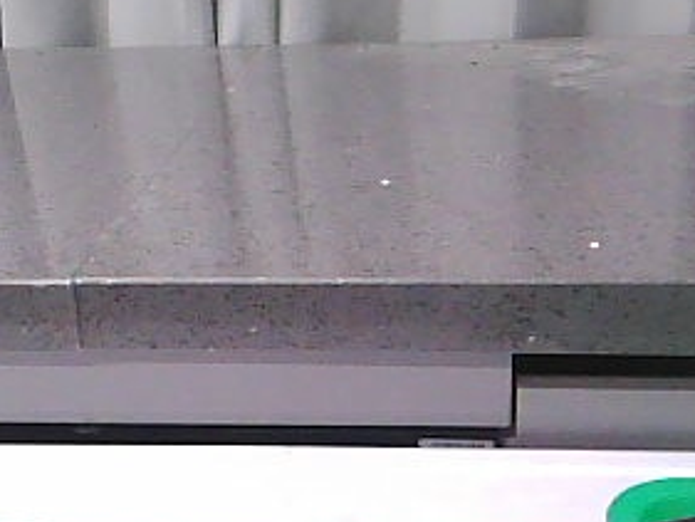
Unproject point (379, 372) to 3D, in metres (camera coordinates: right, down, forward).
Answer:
(0.017, 0.057, 0.626)

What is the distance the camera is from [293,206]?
71.4 cm

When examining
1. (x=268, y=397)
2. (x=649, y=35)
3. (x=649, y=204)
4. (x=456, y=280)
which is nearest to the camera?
(x=456, y=280)

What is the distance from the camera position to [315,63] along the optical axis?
1.101m

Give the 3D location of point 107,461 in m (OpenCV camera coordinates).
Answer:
(-0.125, 0.104, 0.626)

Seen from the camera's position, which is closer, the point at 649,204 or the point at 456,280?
the point at 456,280

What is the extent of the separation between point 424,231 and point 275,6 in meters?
0.554

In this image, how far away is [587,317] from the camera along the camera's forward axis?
1.958ft

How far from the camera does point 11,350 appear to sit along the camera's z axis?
621 millimetres

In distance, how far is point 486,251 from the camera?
24.96 inches

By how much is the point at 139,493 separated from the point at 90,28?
0.719m

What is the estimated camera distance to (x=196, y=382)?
0.632 m

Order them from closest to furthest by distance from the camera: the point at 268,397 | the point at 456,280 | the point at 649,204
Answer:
the point at 456,280, the point at 268,397, the point at 649,204

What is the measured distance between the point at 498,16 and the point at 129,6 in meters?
0.349

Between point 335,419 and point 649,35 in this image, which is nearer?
point 335,419

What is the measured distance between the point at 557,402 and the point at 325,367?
121mm

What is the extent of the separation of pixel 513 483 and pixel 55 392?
0.796 ft

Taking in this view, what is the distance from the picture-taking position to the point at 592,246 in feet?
2.089

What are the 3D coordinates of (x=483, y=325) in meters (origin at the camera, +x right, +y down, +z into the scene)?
(0.067, 0.032, 0.602)

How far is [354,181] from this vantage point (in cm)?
75.8

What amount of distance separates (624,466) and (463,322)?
108 millimetres

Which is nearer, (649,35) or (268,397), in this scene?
(268,397)

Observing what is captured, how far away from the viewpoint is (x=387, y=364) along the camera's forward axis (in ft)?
2.047
